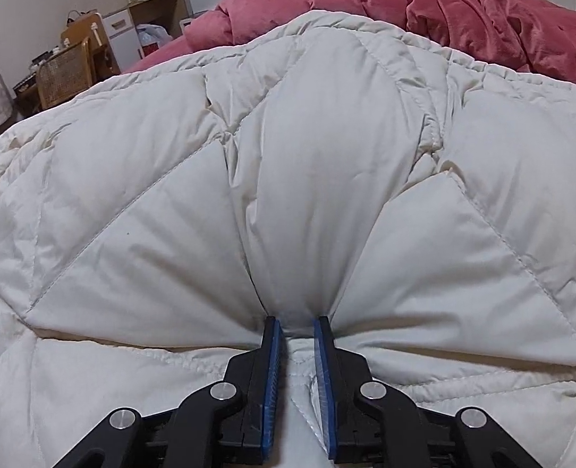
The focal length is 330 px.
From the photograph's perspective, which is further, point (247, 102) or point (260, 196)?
point (247, 102)

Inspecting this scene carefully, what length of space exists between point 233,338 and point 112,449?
6.5cm

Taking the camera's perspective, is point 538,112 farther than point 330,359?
Yes

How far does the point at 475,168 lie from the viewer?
104 millimetres

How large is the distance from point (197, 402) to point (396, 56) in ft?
0.543

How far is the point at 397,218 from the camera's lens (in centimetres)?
10.6

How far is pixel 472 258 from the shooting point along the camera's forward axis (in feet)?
0.305

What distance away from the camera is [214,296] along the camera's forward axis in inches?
4.41

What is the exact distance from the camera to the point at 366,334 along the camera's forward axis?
10.4 centimetres

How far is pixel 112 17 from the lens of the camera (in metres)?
1.626

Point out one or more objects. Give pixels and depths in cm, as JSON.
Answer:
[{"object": "small cabinet", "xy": [148, 17], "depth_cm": 202.2}, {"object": "cream quilted jacket", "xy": [307, 193], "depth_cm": 11.3}, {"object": "rumpled red duvet", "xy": [483, 23], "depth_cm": 41.6}, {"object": "wicker-backed chair", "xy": [66, 73], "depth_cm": 123.1}]

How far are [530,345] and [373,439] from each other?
63 mm

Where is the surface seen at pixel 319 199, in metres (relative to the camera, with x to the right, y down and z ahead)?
(0.011, -0.012, 0.112)

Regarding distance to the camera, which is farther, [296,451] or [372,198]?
[372,198]

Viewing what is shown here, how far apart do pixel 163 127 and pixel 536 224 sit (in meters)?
0.152

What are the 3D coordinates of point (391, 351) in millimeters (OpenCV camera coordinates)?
(34, 38, 97)

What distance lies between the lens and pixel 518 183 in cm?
9.6

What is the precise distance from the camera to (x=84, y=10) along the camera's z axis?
172.1 cm
